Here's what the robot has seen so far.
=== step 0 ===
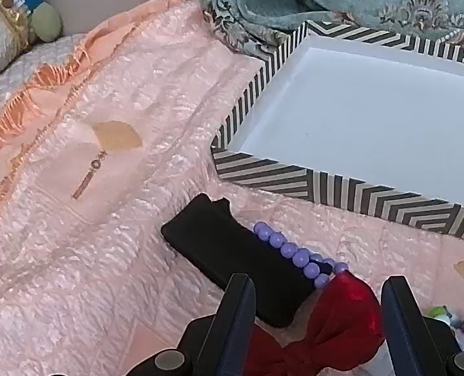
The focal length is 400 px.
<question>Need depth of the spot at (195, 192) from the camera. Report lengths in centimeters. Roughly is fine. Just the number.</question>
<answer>30</answer>
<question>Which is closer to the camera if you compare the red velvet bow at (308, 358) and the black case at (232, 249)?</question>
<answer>red velvet bow</answer>
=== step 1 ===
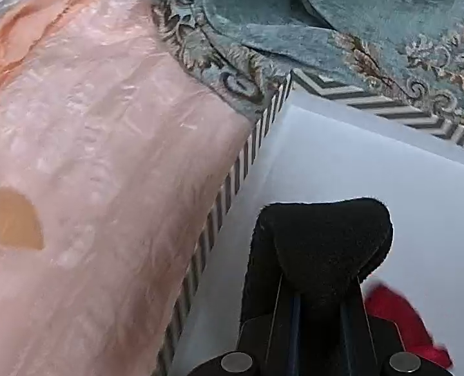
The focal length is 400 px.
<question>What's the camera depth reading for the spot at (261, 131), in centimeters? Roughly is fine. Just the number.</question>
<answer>25</answer>
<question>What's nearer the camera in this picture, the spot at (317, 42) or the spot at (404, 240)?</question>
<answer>spot at (404, 240)</answer>
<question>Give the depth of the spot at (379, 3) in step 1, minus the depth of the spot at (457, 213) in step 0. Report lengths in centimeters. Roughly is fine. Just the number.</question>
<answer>7</answer>
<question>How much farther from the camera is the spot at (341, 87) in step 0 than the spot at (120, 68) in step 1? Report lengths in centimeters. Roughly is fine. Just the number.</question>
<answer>6</answer>
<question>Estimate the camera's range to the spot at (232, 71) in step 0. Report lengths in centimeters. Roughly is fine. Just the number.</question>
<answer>42</answer>
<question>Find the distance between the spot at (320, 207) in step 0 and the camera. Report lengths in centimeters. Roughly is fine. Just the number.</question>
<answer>29</answer>
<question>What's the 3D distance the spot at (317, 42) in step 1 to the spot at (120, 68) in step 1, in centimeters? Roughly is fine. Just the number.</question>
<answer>17</answer>
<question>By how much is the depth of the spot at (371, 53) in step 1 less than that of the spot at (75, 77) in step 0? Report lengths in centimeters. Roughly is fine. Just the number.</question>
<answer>18</answer>
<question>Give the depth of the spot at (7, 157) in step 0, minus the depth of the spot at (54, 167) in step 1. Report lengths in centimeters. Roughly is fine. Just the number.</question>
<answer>13</answer>
